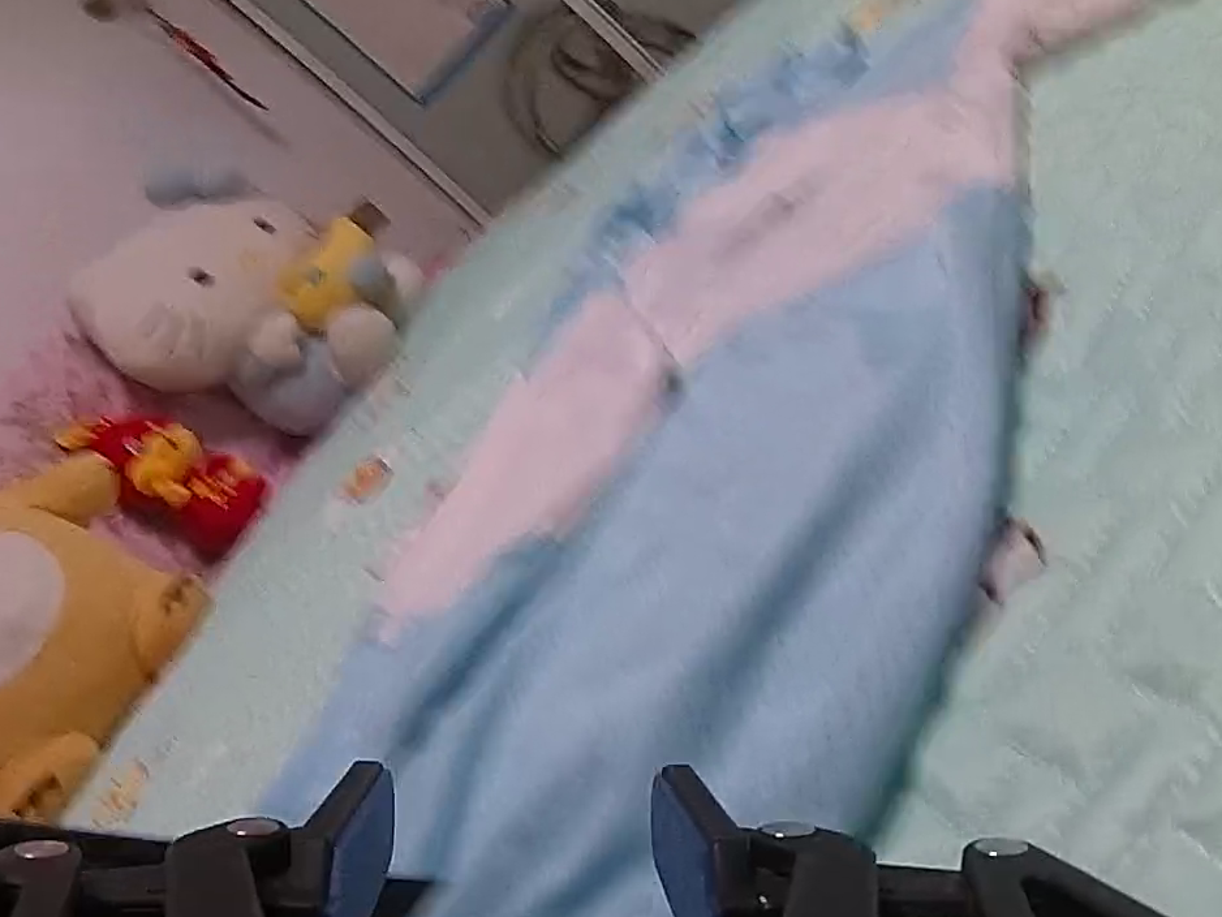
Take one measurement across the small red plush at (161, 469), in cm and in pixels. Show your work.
Physical size ~ 15.3 cm
Edge pixels: (135, 513), (187, 428)
Size in the image = sqrt((187 - 135)**2 + (513 - 428)**2) = 100 px
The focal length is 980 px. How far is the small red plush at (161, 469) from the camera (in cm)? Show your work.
Depth = focal length * physical size / size in the image = 980 * 15.3 / 100 = 149.9 cm
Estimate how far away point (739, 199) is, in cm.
46.8
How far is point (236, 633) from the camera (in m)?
0.839
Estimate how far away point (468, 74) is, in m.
2.364
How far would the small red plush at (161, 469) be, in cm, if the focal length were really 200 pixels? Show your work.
Depth = focal length * physical size / size in the image = 200 * 15.3 / 100 = 30.6 cm
